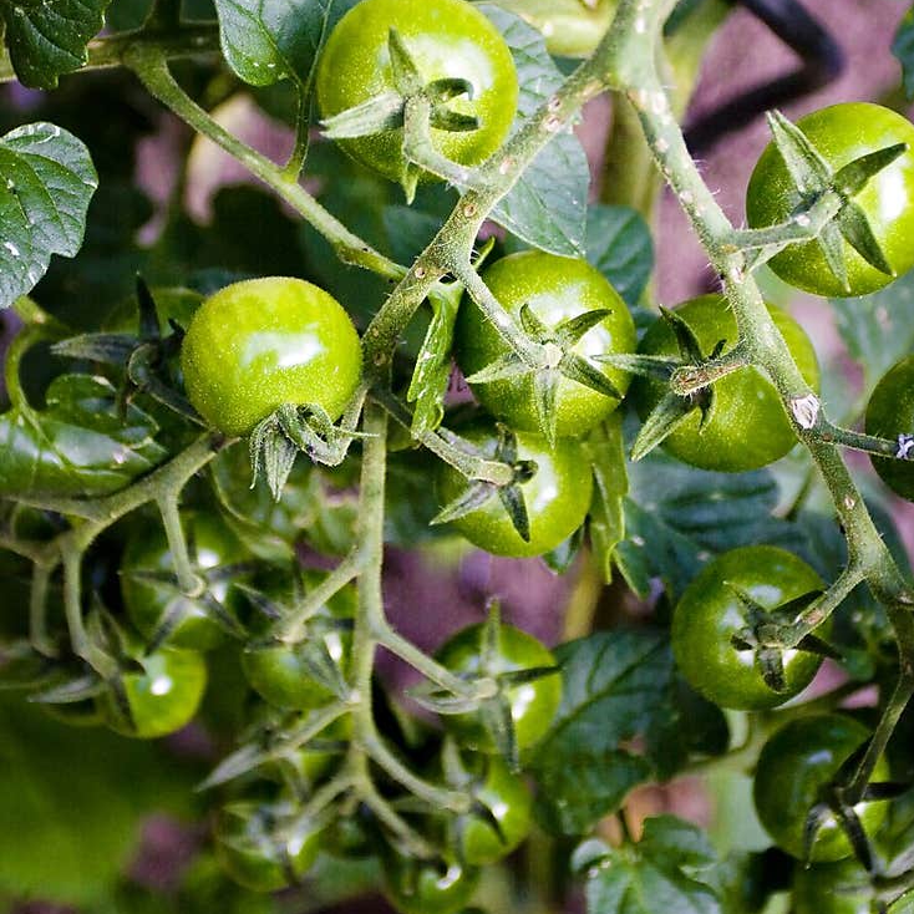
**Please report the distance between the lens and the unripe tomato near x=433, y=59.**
approx. 27.3cm

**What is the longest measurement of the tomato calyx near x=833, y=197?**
approx. 2.8cm

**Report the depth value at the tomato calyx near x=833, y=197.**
approx. 25.8cm

